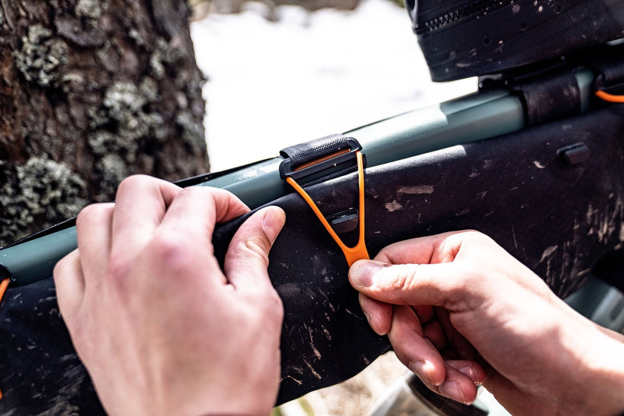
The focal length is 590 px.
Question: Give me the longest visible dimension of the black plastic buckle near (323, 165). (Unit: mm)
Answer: At full length, the black plastic buckle near (323, 165) measures close to 43 millimeters.

